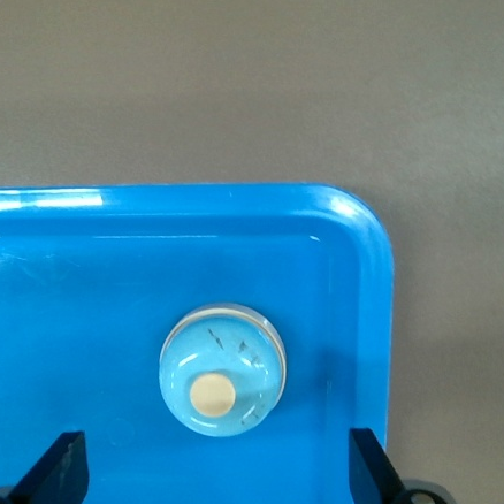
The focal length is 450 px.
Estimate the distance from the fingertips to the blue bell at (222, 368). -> Roughly 3.6 cm.
